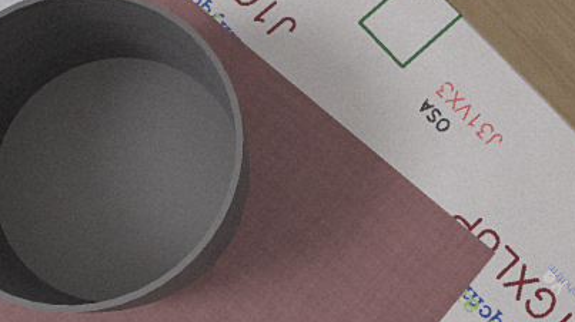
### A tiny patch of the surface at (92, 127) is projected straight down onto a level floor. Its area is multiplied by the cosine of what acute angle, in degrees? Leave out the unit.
0

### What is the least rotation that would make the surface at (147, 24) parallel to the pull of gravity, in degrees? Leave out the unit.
1

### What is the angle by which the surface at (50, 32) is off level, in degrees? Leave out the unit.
89

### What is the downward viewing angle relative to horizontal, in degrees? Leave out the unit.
79

